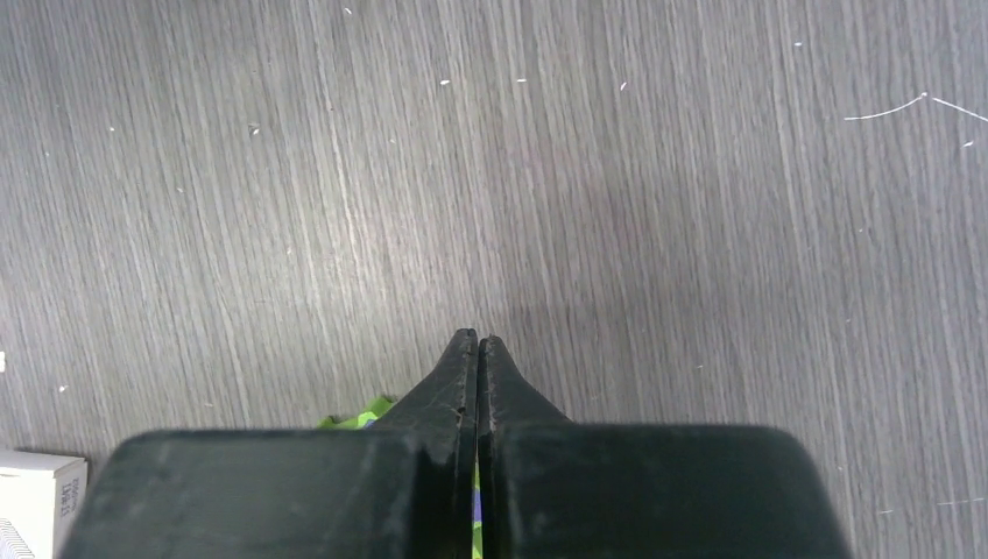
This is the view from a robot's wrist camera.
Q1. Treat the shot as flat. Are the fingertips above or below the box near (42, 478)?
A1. Above.

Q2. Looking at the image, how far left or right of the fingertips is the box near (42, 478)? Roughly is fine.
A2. Left: 15 cm.

